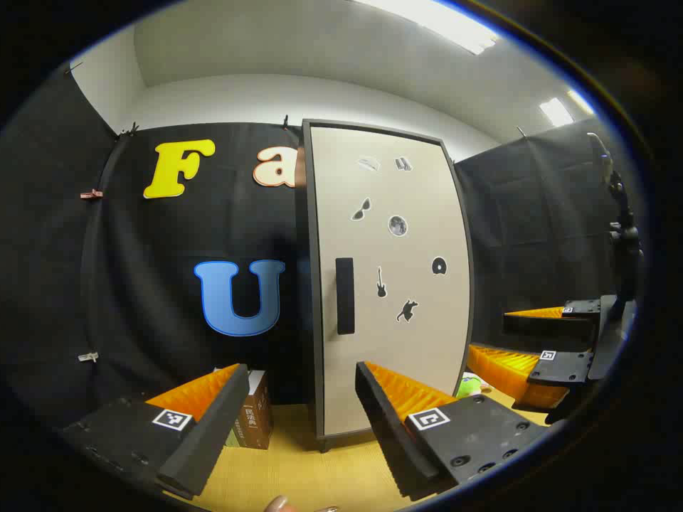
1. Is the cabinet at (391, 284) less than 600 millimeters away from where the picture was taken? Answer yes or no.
Yes
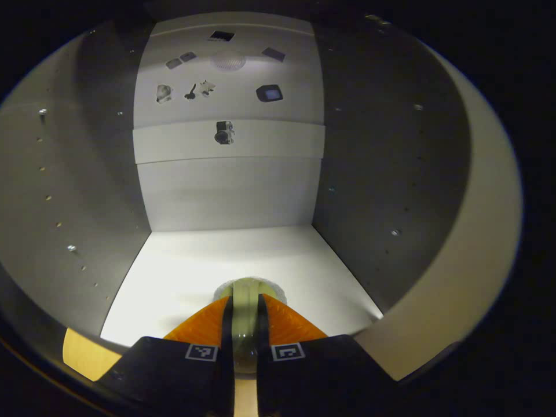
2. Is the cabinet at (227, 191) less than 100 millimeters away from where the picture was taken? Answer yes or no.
No
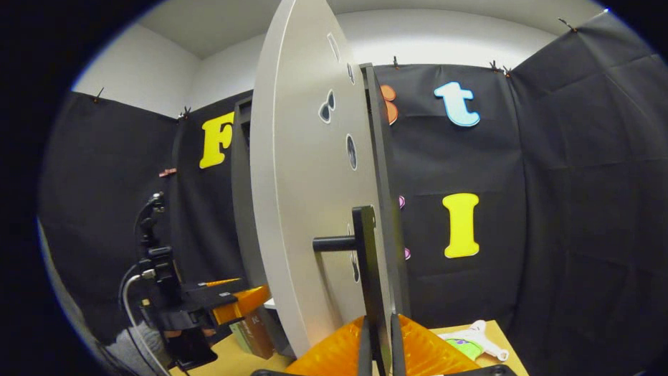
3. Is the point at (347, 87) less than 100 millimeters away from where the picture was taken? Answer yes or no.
No
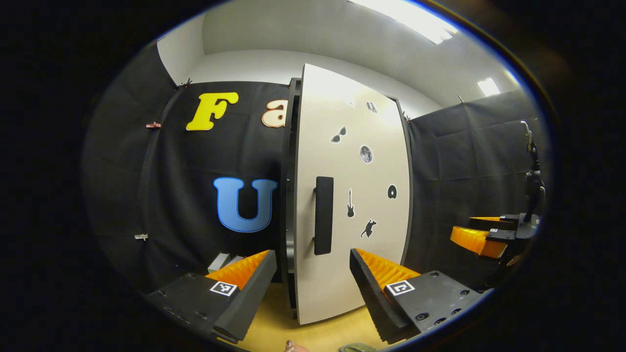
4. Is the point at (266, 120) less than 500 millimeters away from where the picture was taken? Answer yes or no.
No
